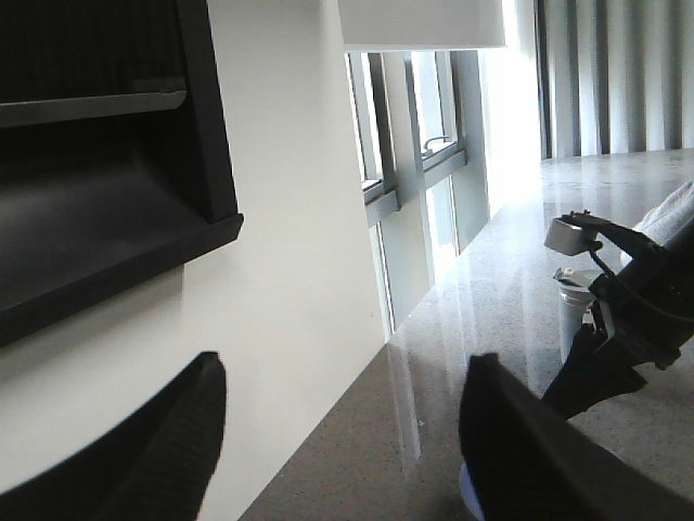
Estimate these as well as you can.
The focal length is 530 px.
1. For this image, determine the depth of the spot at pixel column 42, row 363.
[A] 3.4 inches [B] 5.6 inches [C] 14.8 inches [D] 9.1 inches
[C]
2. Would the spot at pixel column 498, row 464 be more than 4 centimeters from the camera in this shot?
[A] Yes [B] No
[A]
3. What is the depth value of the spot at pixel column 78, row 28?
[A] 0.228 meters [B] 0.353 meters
[B]
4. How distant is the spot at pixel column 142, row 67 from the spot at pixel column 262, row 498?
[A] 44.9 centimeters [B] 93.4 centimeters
[A]
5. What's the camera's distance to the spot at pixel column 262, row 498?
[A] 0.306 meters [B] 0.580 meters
[B]
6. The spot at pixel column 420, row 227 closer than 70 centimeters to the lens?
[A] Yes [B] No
[B]
